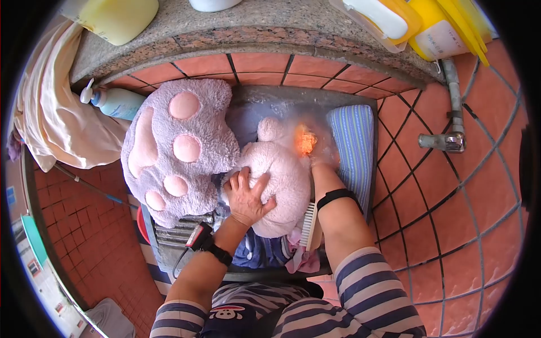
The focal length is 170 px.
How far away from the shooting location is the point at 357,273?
0.195 meters

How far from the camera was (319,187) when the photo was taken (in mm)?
378

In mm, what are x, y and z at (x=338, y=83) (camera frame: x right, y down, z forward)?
(162, -199, 345)

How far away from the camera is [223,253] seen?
331mm

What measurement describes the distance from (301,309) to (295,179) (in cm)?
26.8

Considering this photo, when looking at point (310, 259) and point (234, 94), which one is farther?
point (310, 259)

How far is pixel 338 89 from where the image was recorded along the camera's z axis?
0.392 m

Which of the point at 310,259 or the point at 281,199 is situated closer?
the point at 281,199

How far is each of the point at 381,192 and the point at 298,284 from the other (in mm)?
430

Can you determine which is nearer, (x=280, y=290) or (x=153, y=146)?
(x=153, y=146)

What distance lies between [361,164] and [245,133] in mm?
289

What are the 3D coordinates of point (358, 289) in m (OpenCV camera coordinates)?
(0.126, 0.170, 0.175)

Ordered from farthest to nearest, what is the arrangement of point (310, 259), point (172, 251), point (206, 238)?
point (310, 259)
point (172, 251)
point (206, 238)

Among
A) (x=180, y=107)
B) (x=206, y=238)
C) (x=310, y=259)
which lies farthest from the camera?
(x=310, y=259)

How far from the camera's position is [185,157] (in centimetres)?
30.5

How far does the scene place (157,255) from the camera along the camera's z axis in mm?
432

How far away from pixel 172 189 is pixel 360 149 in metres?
0.435

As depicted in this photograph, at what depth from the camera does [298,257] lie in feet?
1.514

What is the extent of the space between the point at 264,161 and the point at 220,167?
0.319 feet

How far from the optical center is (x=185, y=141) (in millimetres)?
288

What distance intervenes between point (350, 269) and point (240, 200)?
0.273 metres

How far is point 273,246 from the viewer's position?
44.2cm

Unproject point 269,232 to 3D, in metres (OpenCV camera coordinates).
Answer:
(0.002, 0.159, 0.412)
